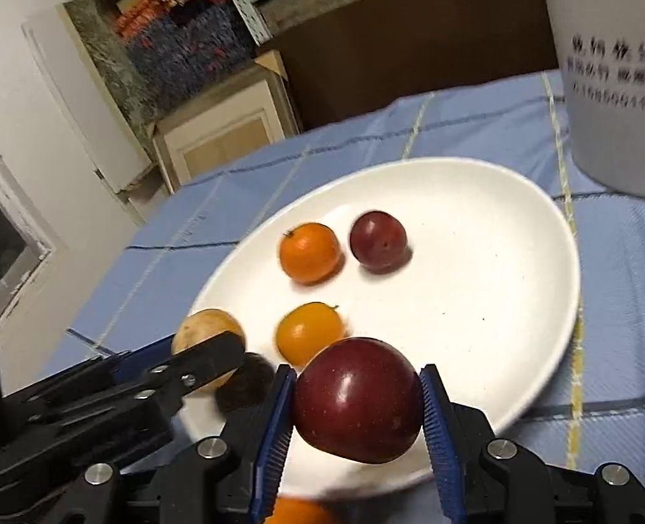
The picture puts the spot at x=416, y=215 at a depth of 28.7 centimetres.
The picture puts the spot at x=468, y=83 at a depth of 90.9 centimetres.
The picture puts the spot at x=337, y=459 at a depth of 17.3 centimetres.
